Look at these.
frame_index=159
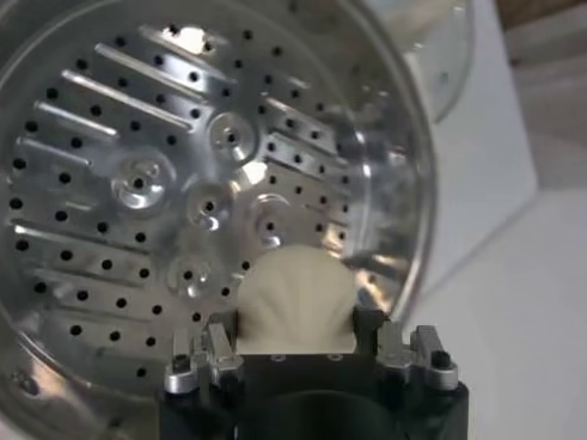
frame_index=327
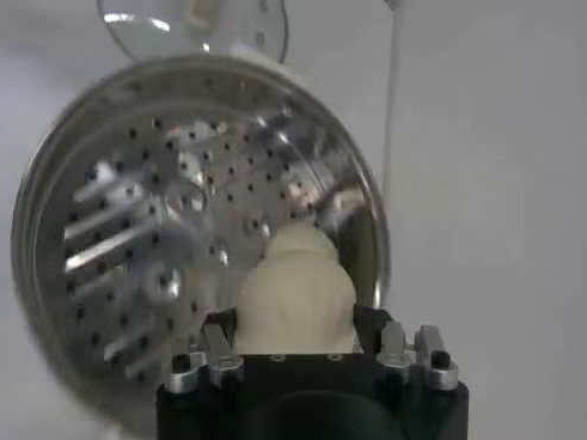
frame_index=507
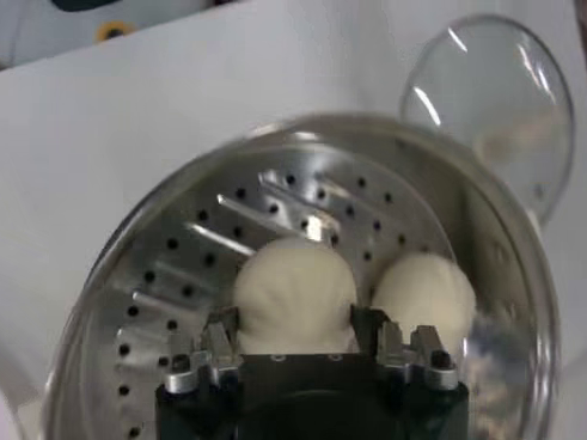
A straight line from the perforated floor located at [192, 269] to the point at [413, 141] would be 14.6 cm long.
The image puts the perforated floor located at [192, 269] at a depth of 23.7 cm.
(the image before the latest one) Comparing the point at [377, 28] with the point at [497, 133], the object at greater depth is the point at [377, 28].
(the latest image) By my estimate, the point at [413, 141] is 21.5 cm from the camera.
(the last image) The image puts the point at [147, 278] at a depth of 22.7 cm.
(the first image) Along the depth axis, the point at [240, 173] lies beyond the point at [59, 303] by 5.1 cm.
